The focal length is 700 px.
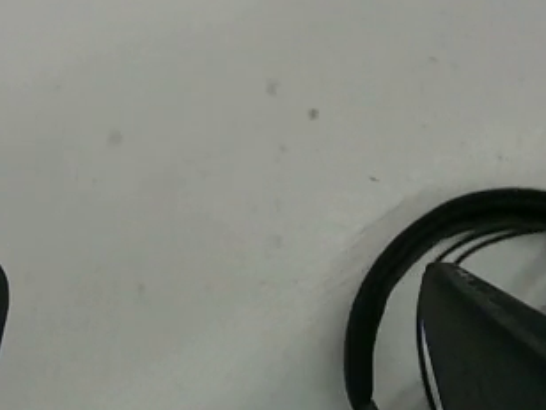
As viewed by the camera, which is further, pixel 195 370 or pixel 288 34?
pixel 288 34

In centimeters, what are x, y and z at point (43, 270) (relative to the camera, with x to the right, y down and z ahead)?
(-12.2, 3.5, 36.3)

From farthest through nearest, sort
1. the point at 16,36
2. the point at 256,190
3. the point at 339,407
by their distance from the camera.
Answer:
the point at 16,36, the point at 256,190, the point at 339,407

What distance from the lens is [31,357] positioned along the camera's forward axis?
35.4 cm

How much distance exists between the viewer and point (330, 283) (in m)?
0.353

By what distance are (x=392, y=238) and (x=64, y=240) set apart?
17.2cm

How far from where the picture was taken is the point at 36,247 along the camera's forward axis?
0.365 m

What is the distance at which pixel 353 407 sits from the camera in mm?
327

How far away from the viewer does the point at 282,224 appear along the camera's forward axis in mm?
360

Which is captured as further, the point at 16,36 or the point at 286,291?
the point at 16,36

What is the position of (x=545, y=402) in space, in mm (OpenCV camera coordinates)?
(36, 26, 93)

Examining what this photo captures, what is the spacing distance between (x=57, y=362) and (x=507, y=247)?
0.236 meters

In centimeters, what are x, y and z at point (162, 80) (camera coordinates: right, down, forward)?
(-6.1, -6.8, 37.8)

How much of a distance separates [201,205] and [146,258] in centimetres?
4.0

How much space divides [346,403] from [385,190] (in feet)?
0.355

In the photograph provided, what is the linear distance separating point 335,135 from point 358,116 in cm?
1.6

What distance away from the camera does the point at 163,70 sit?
0.379 metres

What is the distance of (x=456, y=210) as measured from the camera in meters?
0.347

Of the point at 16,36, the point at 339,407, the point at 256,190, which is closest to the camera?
the point at 339,407

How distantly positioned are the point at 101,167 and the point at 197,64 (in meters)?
0.077

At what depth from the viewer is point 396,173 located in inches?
14.21

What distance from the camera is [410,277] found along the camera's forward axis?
351 millimetres
